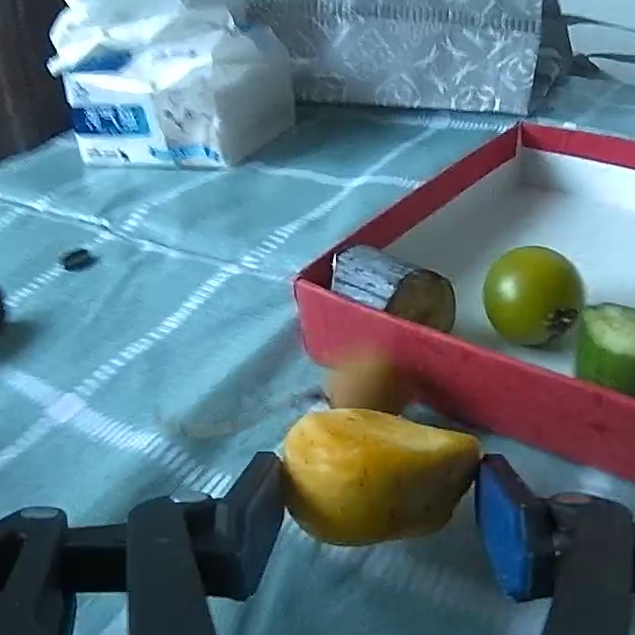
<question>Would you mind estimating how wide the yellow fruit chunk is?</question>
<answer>3.5 centimeters.</answer>
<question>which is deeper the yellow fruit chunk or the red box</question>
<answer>The red box.</answer>
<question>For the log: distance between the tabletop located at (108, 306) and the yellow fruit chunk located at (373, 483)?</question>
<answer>20.4 centimeters.</answer>
